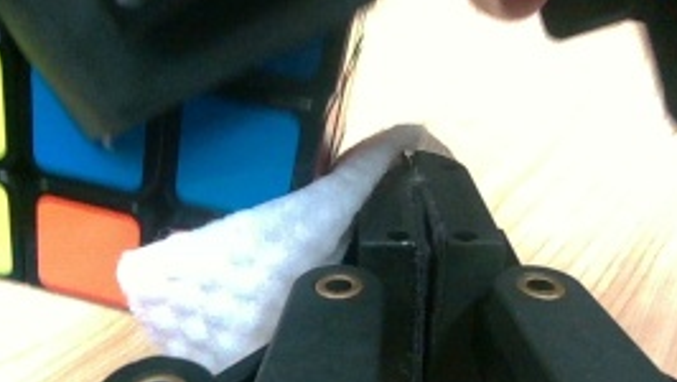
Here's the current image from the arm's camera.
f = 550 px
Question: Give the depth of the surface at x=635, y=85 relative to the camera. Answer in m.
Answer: ~0.32 meters

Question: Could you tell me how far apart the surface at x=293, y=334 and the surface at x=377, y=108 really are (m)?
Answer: ~0.26 meters

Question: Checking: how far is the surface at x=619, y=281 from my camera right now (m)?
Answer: ~0.22 meters

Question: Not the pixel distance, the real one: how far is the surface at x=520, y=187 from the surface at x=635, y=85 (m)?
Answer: ~0.12 meters

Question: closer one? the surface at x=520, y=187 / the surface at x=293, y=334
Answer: The surface at x=293, y=334

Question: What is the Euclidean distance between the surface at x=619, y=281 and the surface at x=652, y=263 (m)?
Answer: ~0.02 meters

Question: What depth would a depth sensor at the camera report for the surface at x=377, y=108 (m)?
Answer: ~0.32 meters

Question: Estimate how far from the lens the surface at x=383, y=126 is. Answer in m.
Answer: ~0.31 meters

